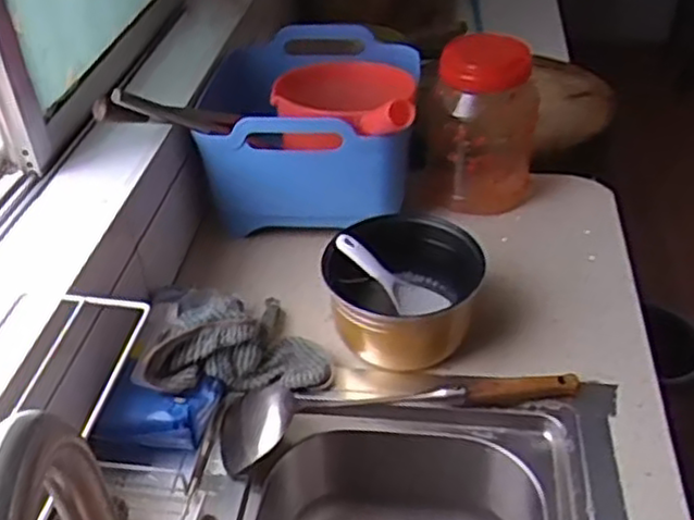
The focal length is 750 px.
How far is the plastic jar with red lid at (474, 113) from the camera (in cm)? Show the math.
Opposite edges: (489, 33), (469, 214)
Real size ~ 25.7 cm
Size in the image = sqrt((489 - 469)**2 + (214 - 33)**2) = 182 px
Depth = focal length * real size / size in the image = 750 * 25.7 / 182 = 105.9 cm
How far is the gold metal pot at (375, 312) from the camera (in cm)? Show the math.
Opposite edges: (320, 272), (485, 272)
Real size ~ 19.0 cm
Size in the image = 485 - 320 = 165 px
Depth = focal length * real size / size in the image = 750 * 19.0 / 165 = 86.4 cm
